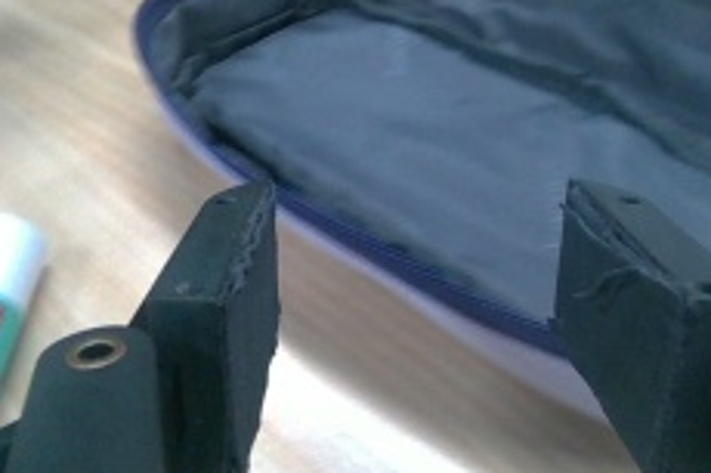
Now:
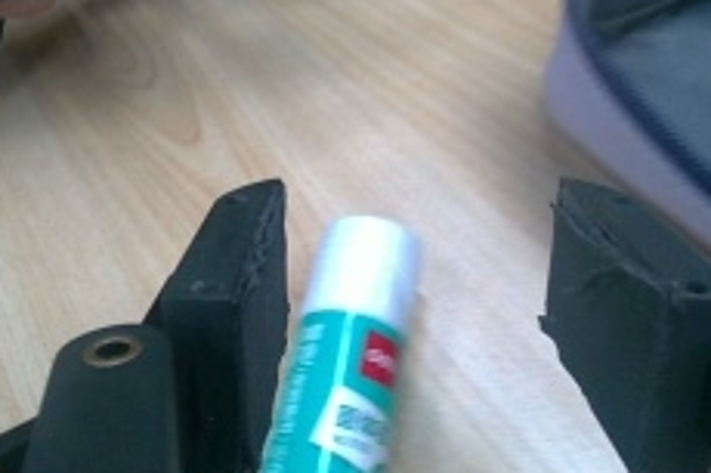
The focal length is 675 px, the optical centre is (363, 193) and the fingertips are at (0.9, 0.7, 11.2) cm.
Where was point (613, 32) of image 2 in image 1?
[224, 50]
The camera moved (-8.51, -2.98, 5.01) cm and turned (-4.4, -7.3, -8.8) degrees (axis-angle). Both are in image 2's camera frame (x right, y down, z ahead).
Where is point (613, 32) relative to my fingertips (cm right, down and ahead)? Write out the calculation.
Same point in image 1: (224, 50)
Lens distortion: small
With the camera's turn undone = (224, 50) rotated by (4.4, 7.3, 8.8) degrees = (337, -16)
Parallax in x = 337 - 613 = -276 px
Pixels from centre = 337 - 363 = -26 px
Depth = (focal length * move right - pixels from centre * move ahead) / parallax = (675 * (-8.51) - (-26) * 5.01) / (-276) = (-5744.25 - (-130.26)) / (-276) = -5613.99 / (-276) = 20.3 cm
Right of the camera = (x - centre x) * depth / focal length = (613 - 363) * 20.3 / 675 = 7.5 cm
Down from the camera = (y - centre y) * depth / focal length = (32 - 193) * 20.3 / 675 = -4.8 cm
Offset = (right, down, depth) - fingertips = (7.5, -4.8, 20.3) - (0.9, 0.7, 11.2) = (6.6, -5.5, 9.1) cm
Is that point where the fingertips would close? no
